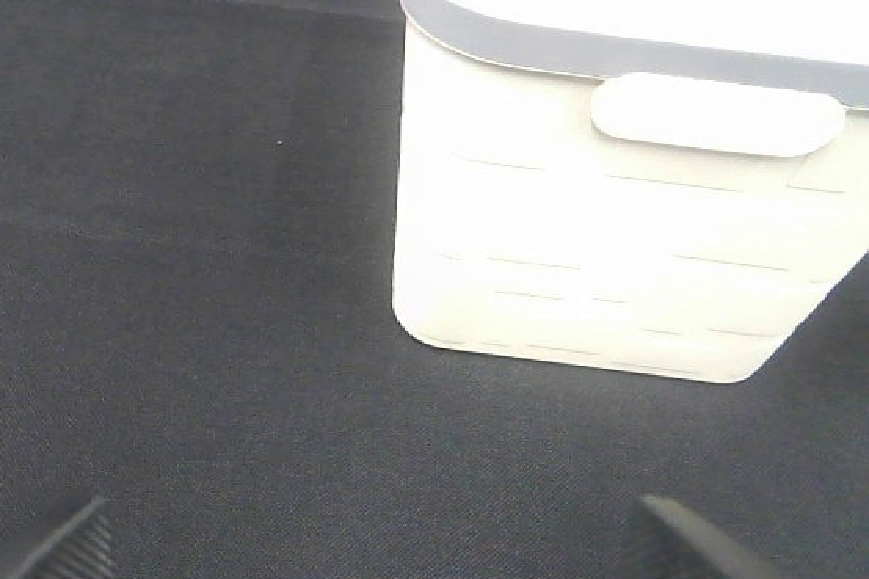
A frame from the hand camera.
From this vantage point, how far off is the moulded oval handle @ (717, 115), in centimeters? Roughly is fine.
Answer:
29
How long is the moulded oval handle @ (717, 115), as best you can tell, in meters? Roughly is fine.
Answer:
0.09
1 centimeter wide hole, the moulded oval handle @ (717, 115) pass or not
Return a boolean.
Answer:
False
